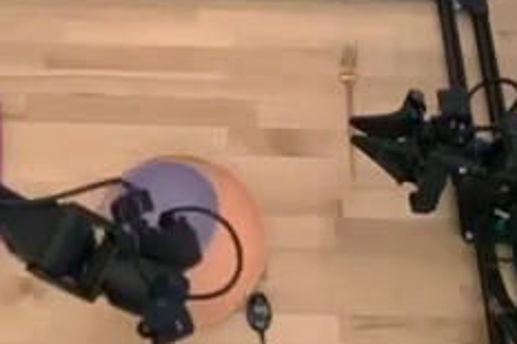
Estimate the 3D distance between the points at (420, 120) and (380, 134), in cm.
5.1
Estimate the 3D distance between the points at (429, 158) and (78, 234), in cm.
40.7
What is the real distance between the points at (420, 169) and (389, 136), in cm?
8.5
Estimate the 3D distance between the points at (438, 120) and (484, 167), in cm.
7.7
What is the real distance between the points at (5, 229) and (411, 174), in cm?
47.3
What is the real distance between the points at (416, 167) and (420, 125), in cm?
7.8
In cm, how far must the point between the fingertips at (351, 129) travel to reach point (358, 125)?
2.1
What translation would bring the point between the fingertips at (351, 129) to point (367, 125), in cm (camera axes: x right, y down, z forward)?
2.4, -0.5, 1.6
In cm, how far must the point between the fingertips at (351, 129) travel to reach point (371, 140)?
3.4
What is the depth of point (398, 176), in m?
0.858
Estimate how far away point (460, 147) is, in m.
0.838
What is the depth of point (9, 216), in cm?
68.1
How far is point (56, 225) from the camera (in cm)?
69.1
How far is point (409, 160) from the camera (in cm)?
83.4
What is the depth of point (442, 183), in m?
0.790
